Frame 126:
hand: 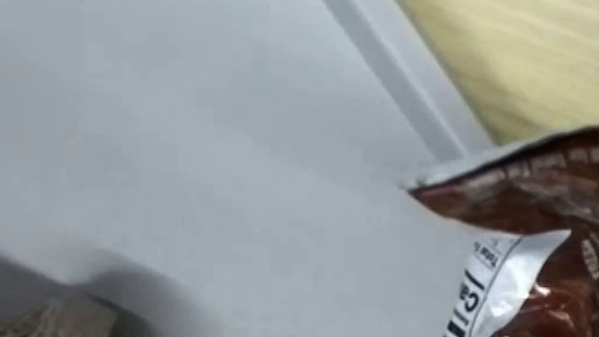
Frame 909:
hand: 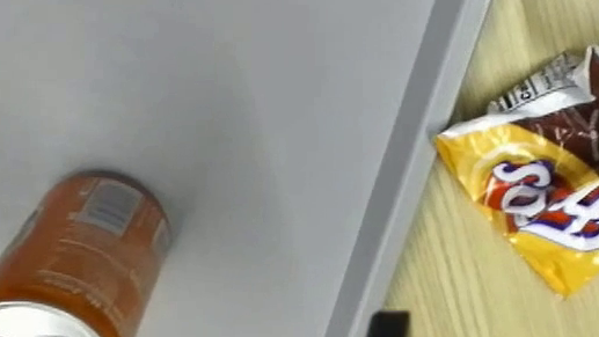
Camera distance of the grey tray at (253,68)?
38 centimeters.
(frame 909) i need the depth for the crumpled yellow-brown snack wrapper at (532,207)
35 centimeters.
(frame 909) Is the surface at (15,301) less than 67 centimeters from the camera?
Yes.
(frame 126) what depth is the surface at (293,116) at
27 centimeters.
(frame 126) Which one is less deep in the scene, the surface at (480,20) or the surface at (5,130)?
The surface at (480,20).
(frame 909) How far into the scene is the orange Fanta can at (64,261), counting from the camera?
33 centimeters.
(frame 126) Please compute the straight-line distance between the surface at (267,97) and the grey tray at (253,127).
1 centimeter.
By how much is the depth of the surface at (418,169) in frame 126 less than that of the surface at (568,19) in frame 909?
10 centimeters.
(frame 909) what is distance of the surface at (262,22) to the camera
37 centimeters.
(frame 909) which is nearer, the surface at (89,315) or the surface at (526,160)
The surface at (89,315).
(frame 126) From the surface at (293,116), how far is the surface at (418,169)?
4 centimeters.
